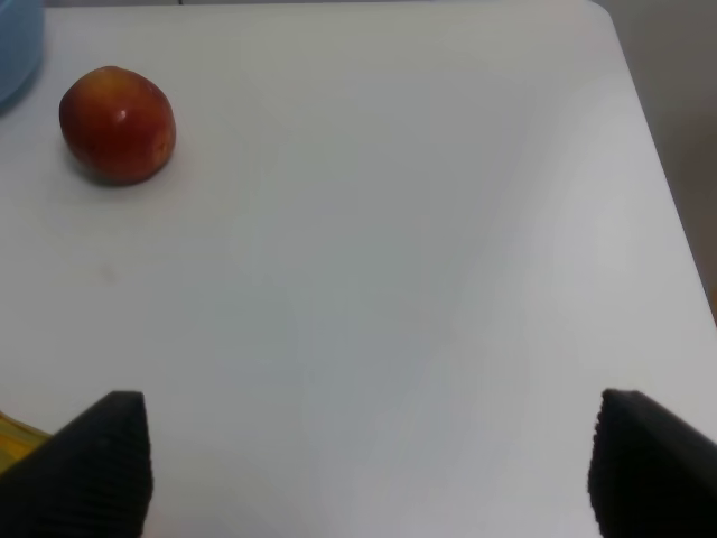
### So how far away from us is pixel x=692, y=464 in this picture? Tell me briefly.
The photo places pixel x=692, y=464 at a depth of 0.092 m.

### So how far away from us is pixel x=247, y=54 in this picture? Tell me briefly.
The photo places pixel x=247, y=54 at a depth of 0.578 m.

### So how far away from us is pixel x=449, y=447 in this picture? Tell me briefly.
The photo places pixel x=449, y=447 at a depth of 0.359 m.

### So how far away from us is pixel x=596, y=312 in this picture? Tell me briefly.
The photo places pixel x=596, y=312 at a depth of 0.409 m.

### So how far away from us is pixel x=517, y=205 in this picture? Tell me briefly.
The photo places pixel x=517, y=205 at a depth of 0.464 m.

